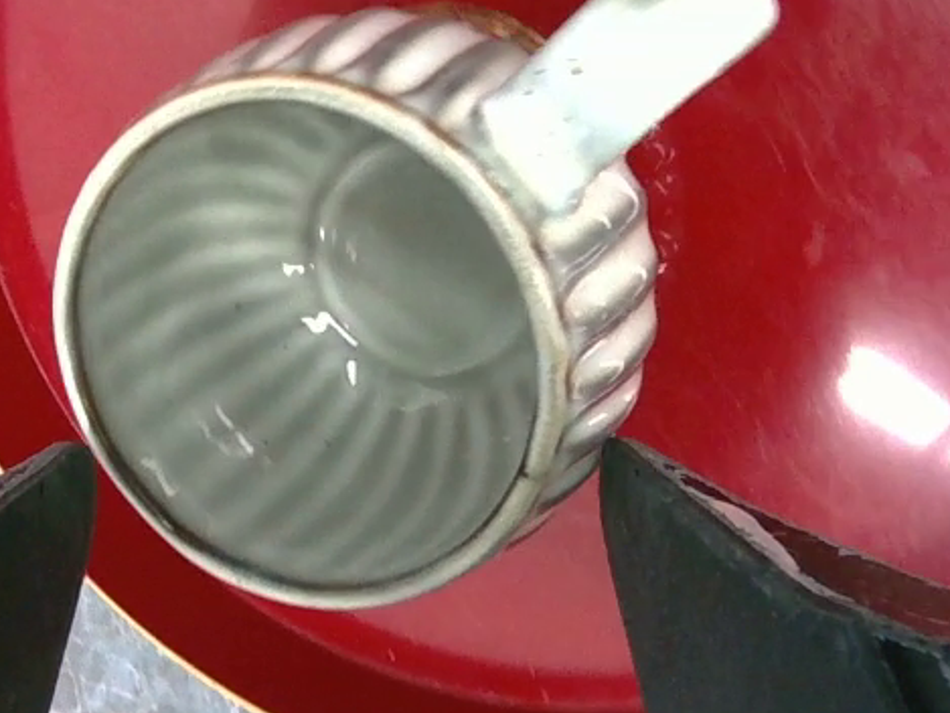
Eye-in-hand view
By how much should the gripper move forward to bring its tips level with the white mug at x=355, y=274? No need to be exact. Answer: 3 cm or so.
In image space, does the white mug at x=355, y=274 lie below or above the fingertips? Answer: The white mug at x=355, y=274 appears above the fingertips in the image.
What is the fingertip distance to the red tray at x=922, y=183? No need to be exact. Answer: Distance is 12 cm.
